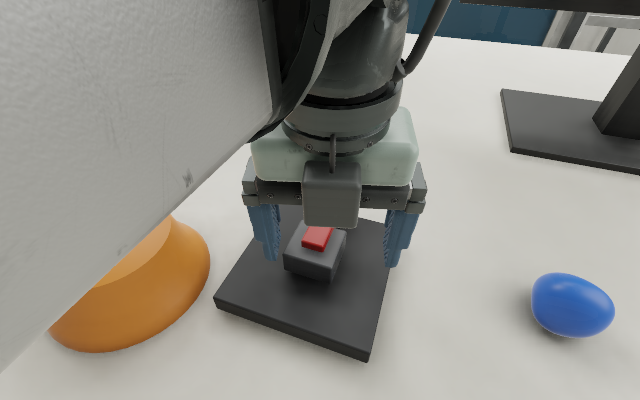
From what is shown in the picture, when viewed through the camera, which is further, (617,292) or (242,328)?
(617,292)

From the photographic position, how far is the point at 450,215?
0.38 meters

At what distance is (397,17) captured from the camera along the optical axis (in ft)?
0.43

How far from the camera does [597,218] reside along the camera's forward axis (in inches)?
15.06

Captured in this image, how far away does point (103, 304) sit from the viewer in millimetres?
247

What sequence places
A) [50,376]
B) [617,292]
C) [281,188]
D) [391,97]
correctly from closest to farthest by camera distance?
[391,97], [281,188], [50,376], [617,292]

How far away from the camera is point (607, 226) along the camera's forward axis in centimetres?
37.3

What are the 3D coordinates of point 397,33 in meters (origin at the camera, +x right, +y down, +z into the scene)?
(0.033, -0.072, 0.135)

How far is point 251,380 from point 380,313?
0.12m

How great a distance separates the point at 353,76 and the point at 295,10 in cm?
8.4

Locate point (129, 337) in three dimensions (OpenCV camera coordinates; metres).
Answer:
(-0.159, 0.115, 0.260)

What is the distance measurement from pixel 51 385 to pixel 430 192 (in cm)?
42.5

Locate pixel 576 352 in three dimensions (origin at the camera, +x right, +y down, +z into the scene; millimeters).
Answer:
(217, 129, 263)

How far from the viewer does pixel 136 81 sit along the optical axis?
33mm

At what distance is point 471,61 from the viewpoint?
0.80 meters

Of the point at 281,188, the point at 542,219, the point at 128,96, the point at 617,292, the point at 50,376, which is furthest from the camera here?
the point at 542,219

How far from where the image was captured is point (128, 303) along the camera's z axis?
0.25 m

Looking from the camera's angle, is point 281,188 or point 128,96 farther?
point 281,188

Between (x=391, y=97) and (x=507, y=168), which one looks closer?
(x=391, y=97)

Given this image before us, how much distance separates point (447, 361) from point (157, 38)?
0.30 meters

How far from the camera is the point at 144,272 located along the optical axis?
0.838 feet

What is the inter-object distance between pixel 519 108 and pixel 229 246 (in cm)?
57.0
